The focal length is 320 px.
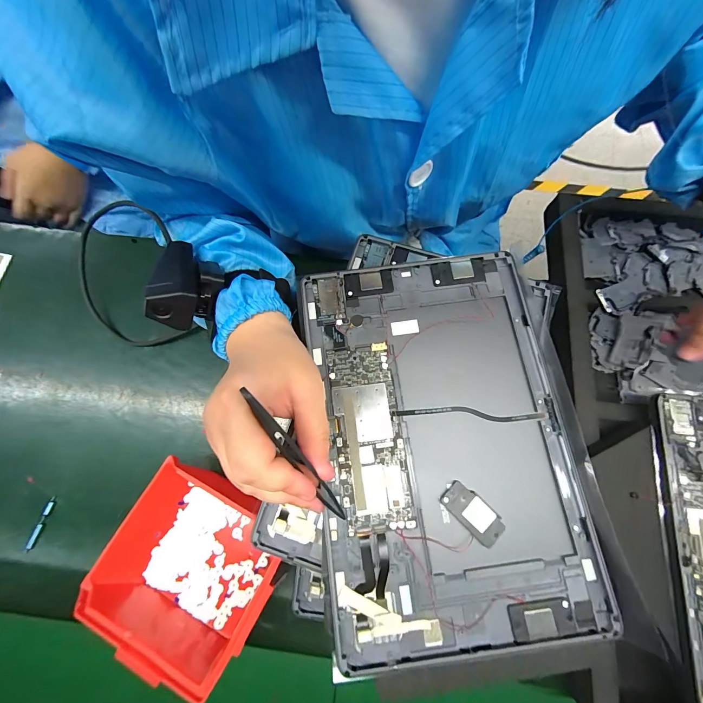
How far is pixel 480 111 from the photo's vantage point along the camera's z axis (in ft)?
0.542

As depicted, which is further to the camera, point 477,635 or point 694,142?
point 694,142

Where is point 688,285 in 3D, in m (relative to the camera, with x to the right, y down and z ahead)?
(0.360, -0.070, 0.339)

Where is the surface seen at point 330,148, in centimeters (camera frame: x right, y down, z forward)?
(-1.5, -14.1, 22.1)

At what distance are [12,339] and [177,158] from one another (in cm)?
33.0

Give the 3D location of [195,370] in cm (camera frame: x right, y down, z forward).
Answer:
(-16.8, 2.0, 34.2)

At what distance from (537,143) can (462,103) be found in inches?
4.22

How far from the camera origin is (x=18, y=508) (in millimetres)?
305

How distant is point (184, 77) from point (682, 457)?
17.12 inches

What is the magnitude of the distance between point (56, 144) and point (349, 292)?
188 millimetres

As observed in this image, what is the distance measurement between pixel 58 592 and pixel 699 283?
0.710 m

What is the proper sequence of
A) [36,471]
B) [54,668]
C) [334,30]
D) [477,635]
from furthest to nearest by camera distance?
[36,471], [54,668], [477,635], [334,30]

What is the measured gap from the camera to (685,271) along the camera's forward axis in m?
0.338

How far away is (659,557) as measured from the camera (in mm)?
249

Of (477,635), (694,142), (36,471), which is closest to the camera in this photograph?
(477,635)

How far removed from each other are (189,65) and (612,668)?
19.53 inches

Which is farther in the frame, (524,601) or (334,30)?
(524,601)

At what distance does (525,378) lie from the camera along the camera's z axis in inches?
9.04

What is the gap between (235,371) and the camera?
172 millimetres

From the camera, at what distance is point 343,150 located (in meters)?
0.225

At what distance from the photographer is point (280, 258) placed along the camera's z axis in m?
0.277

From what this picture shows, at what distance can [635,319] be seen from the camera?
0.317 metres

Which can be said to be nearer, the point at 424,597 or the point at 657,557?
the point at 424,597
